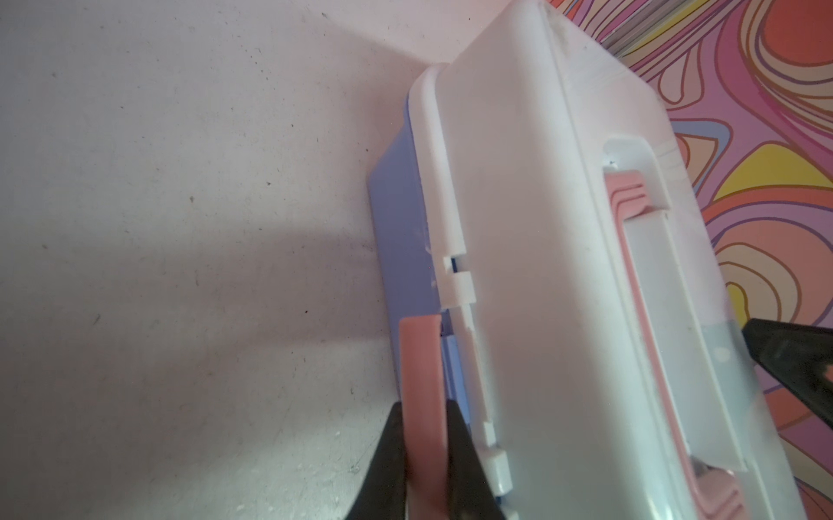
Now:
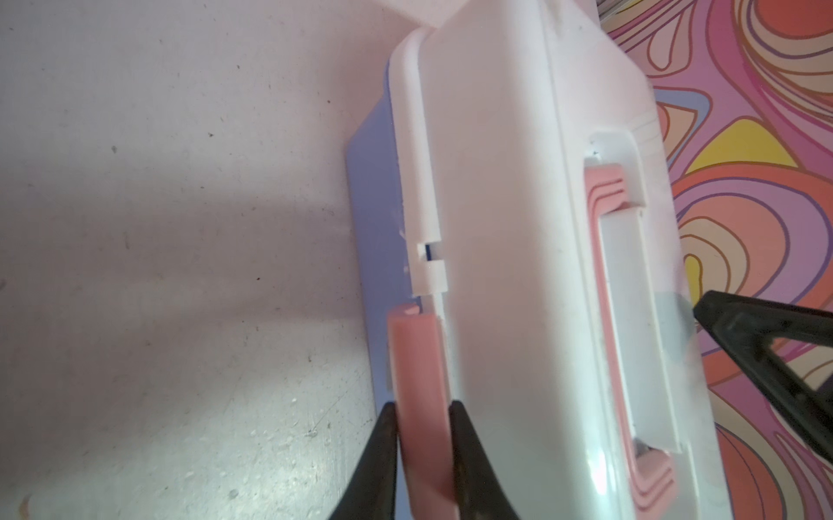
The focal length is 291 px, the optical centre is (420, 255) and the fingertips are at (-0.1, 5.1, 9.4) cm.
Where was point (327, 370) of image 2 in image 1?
[368, 403]
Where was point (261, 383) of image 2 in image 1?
[307, 415]
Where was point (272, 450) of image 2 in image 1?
[317, 486]
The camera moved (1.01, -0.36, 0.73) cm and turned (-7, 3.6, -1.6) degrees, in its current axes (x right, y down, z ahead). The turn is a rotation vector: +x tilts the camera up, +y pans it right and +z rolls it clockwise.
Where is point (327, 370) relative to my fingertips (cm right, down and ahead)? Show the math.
Match in image 1: (368, 403)
Lens distortion: small
With the camera's turn undone = (368, 403) rotated by (7, -3.6, 1.6) degrees = (349, 361)
Shift in x = 349 - 327 = 22 px
Pixels from centre = 349 - 420 = -71 px
Depth = (focal length · move right - pixels from centre · move ahead) / shift = (291 · 1.01 - (-71) · 0.73) / 22 = (293.91 - (-51.83)) / 22 = 345.74 / 22 = 15.7 cm
Right of the camera ≈ -5.0 cm
Down from the camera ≈ 5.8 cm
Offset = (right, down, depth) - fingertips = (-5.0, 5.8, 15.7) - (-0.1, 5.1, 9.4) = (-4.9, 0.7, 6.3) cm
Between the fingers? no
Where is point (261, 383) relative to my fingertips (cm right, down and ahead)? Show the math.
Match in image 1: (307, 415)
Lens distortion: small
With the camera's turn undone = (307, 415) rotated by (7, -3.6, 1.6) degrees = (289, 372)
Shift in x = 289 - 261 = 28 px
Pixels from centre = 289 - 420 = -131 px
Depth = (focal length · move right - pixels from centre · move ahead) / shift = (291 · 1.01 - (-131) · 0.73) / 28 = (293.91 - (-95.63)) / 28 = 389.54 / 28 = 13.9 cm
Right of the camera ≈ -7.6 cm
Down from the camera ≈ 5.8 cm
Offset = (right, down, depth) - fingertips = (-7.6, 5.8, 13.9) - (-0.1, 5.1, 9.4) = (-7.5, 0.7, 4.5) cm
Between the fingers? no
